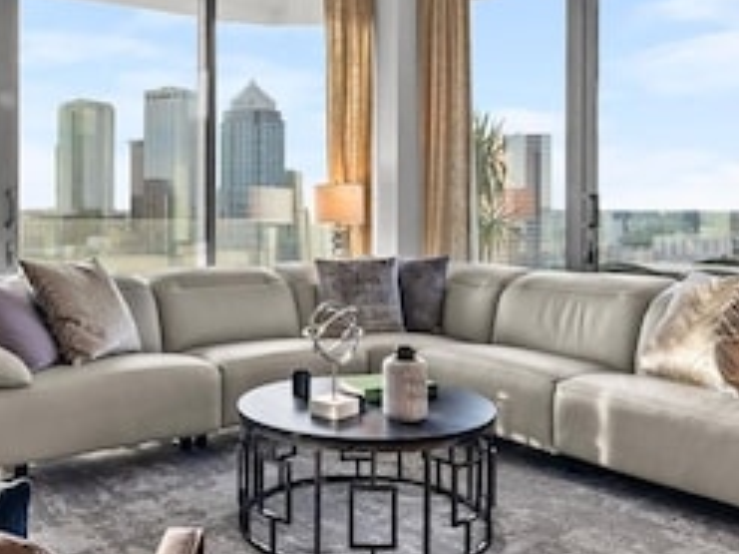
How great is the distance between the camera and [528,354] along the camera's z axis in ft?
13.9

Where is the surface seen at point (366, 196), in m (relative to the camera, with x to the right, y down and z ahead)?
(-0.04, -0.55, 6.02)

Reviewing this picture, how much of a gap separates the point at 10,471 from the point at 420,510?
160 cm

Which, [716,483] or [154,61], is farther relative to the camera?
[154,61]

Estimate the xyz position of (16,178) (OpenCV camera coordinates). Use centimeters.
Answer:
(-184, -52, 454)

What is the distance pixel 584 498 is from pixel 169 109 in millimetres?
3191

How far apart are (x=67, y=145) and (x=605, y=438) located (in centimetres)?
311

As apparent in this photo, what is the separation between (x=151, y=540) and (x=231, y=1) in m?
3.57

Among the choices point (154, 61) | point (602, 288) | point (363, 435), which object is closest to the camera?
point (363, 435)

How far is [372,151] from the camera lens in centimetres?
602

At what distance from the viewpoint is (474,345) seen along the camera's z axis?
14.9 feet

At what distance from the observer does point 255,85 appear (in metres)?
5.63

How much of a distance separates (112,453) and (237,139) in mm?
2317

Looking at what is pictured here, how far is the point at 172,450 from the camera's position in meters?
3.99

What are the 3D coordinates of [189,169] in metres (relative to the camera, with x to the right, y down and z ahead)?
(-1.09, -0.65, 5.34)

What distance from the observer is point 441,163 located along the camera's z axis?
5.83 meters

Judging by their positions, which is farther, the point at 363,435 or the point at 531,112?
the point at 531,112

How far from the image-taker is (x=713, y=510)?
3378mm

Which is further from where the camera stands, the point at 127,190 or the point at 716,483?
the point at 127,190

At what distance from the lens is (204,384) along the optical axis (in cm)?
386

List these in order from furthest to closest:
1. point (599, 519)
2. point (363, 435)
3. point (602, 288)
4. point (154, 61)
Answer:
point (154, 61) > point (602, 288) > point (599, 519) > point (363, 435)

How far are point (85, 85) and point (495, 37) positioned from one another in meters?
2.54

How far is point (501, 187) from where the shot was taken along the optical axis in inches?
224
